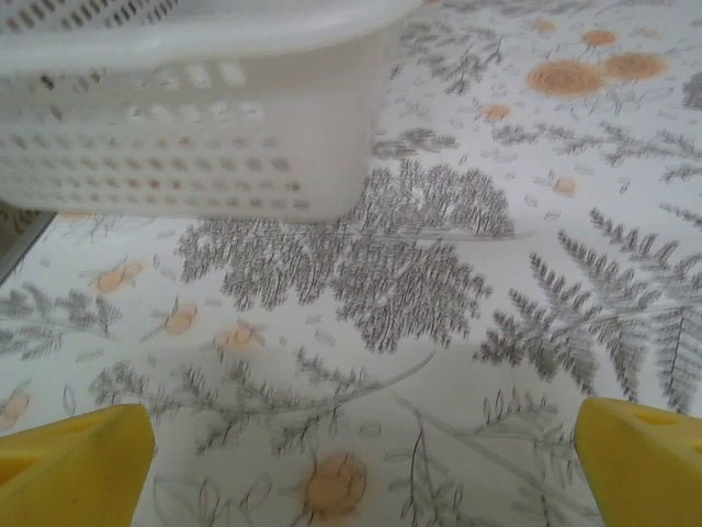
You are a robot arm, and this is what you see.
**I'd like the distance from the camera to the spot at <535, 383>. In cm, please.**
14.3 cm

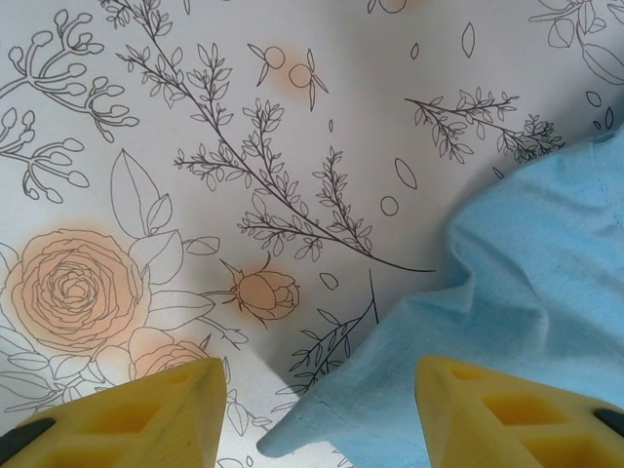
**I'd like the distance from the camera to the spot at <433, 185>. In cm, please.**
12.1 cm

